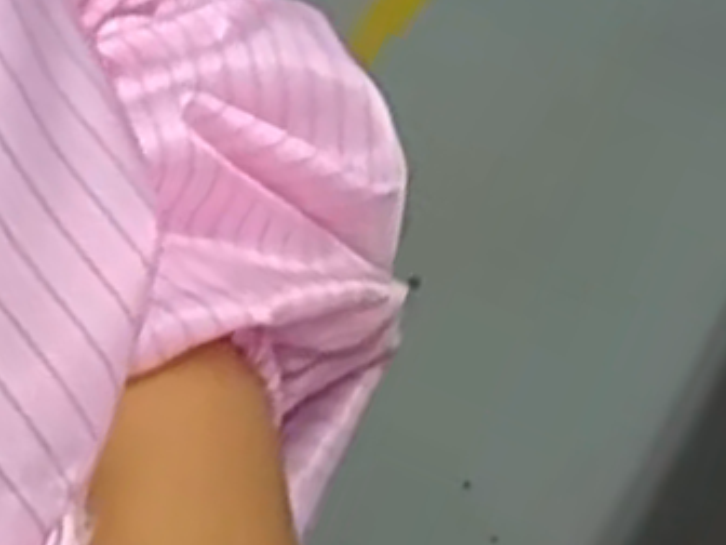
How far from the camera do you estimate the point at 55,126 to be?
0.567 ft

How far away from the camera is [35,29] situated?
0.173m

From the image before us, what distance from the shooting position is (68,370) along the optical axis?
0.173 metres

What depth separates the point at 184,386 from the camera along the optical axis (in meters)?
0.269

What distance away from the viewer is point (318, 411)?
0.329 m

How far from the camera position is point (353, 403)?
1.082 ft
